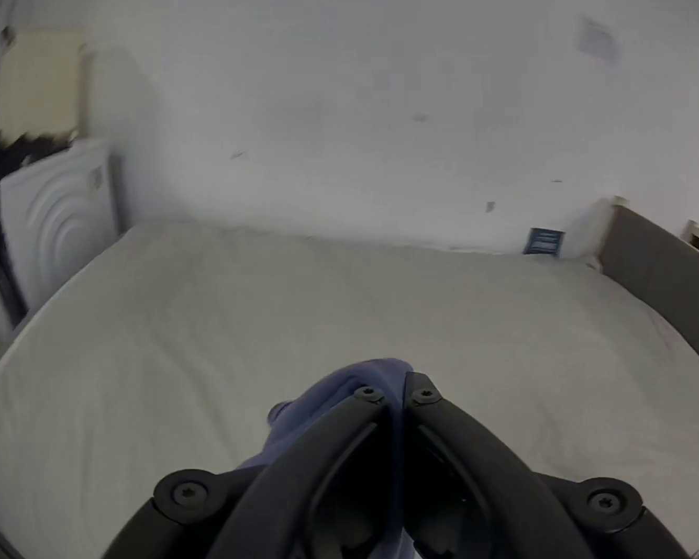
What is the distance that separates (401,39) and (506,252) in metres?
0.94

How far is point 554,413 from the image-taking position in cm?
46.9

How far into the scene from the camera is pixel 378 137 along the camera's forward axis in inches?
37.46

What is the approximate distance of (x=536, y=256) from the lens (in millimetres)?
1081

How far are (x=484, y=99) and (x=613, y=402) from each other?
3.339 feet

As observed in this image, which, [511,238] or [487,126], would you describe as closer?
[487,126]

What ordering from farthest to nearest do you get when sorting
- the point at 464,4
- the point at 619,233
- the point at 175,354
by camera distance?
the point at 619,233
the point at 464,4
the point at 175,354

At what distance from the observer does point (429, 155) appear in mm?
967

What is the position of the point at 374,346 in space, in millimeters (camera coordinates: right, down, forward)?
(52, 147, 641)

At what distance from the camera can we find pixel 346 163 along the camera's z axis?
3.310ft

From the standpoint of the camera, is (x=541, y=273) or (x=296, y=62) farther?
(x=541, y=273)

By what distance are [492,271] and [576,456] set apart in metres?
0.69

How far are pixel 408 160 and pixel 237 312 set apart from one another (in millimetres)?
750

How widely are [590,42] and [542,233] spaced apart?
863mm

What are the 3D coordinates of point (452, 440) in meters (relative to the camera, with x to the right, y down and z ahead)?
(0.025, 0.043, 0.068)

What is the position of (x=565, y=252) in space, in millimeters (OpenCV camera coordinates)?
(986, -105, 1120)

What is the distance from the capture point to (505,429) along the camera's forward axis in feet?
1.51

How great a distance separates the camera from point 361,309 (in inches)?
29.46

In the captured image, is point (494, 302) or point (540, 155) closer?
point (494, 302)

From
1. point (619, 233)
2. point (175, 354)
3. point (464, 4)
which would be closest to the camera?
point (175, 354)

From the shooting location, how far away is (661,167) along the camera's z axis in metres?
0.82

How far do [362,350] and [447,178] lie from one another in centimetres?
72.2

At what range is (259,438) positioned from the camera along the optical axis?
44.5cm
